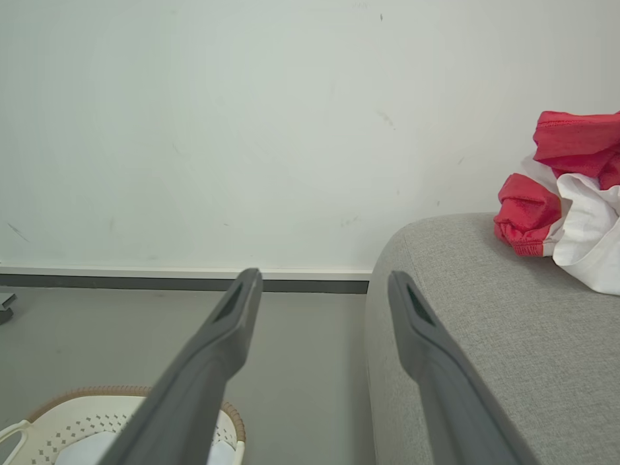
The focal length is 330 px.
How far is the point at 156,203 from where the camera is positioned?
0.76m

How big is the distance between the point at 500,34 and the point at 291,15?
361 mm

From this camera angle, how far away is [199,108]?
65.7 cm

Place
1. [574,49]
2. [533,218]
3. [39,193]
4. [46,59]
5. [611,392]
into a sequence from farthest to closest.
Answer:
1. [39,193]
2. [46,59]
3. [574,49]
4. [533,218]
5. [611,392]

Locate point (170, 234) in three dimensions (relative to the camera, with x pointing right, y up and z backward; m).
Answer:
(-0.340, -0.005, -0.800)

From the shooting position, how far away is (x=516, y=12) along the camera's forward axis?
1.740 feet

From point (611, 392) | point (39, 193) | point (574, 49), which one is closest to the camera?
point (611, 392)

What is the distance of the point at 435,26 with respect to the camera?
555 mm

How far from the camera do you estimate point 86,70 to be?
25.17 inches

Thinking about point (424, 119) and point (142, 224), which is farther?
point (142, 224)

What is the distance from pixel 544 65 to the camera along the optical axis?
0.56 m

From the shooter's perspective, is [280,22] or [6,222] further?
[6,222]

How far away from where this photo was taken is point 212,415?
0.07 metres

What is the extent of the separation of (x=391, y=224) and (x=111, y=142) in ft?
2.06

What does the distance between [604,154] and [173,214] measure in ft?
2.54

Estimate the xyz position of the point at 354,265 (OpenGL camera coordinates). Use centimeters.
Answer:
(10.9, -8.4, -80.3)

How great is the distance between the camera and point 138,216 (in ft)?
2.58

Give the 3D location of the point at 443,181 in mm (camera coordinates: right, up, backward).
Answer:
(283, 110, -680)

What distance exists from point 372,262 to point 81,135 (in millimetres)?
697

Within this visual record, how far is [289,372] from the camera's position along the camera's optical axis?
63.3cm

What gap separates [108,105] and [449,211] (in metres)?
0.74

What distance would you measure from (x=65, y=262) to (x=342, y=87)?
2.730ft

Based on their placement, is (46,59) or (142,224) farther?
(142,224)
